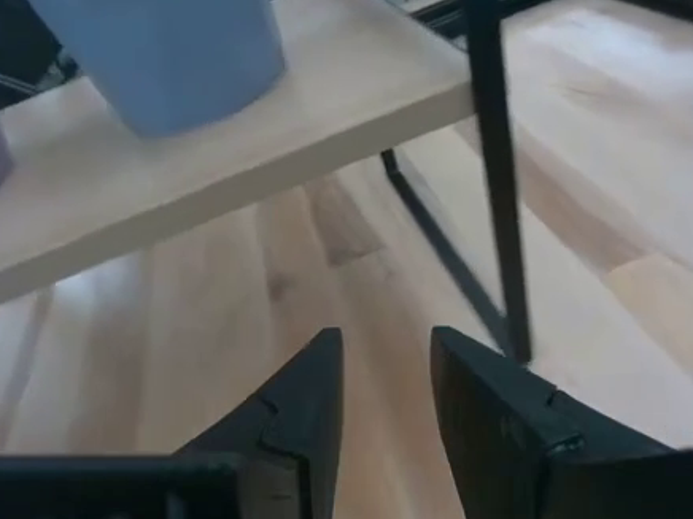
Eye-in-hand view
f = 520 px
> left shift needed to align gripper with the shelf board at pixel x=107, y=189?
yes
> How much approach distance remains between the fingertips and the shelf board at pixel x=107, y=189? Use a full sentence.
The forward distance from the fingertips along the gripper's axis to the shelf board at pixel x=107, y=189 is 3.2 inches.
